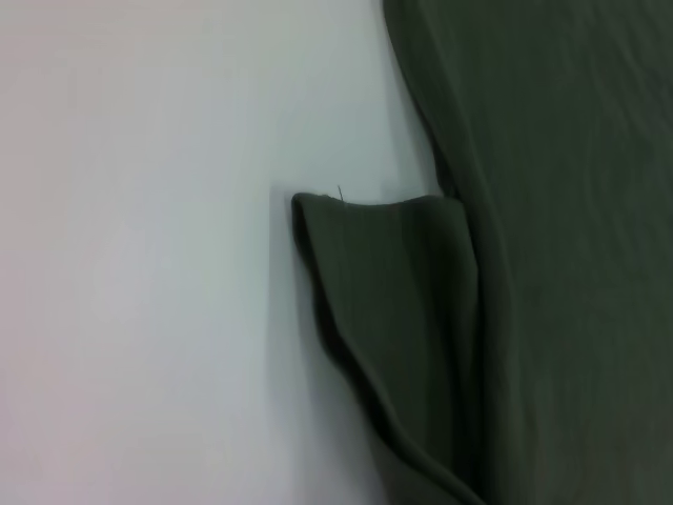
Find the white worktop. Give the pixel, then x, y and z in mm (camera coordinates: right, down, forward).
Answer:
[136,263], at (-55, 2, 183)

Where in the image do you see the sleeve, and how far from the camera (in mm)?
(394, 317), 228 mm

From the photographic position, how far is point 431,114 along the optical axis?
0.928 feet

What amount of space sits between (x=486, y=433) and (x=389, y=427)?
39 millimetres

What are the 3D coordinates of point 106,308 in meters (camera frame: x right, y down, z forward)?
(-0.060, 0.014, 0.173)

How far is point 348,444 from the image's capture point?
196 millimetres

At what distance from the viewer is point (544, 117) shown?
0.338m

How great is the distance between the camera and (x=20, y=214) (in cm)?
17.1

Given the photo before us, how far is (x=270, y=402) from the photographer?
188 mm

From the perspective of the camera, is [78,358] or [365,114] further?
[365,114]

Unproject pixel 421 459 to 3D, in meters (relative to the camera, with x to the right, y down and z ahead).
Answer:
(0.029, 0.064, 0.203)

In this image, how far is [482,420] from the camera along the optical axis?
0.225 metres

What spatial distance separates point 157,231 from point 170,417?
0.178ft

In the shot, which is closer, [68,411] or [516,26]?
[68,411]

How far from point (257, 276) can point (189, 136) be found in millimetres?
52

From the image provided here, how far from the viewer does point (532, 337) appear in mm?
259

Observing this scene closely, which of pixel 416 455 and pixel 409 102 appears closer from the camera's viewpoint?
pixel 416 455

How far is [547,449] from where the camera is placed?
0.775 feet

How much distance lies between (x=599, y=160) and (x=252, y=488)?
0.884ft
